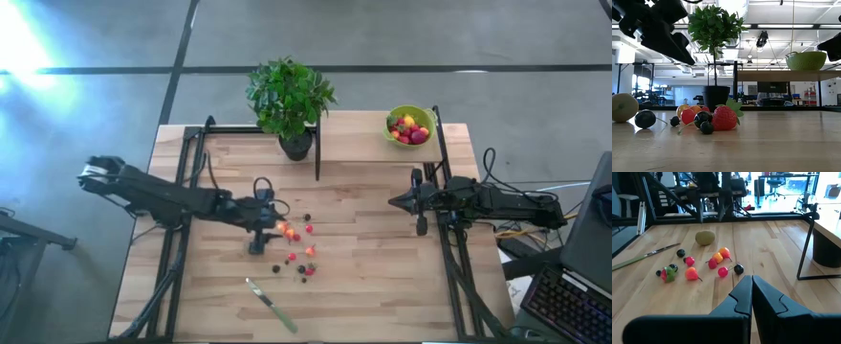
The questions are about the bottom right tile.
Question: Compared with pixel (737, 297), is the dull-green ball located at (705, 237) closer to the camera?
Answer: No.

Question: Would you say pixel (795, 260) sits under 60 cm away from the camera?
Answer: Yes.

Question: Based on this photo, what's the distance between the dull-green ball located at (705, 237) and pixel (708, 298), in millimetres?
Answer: 248 mm.

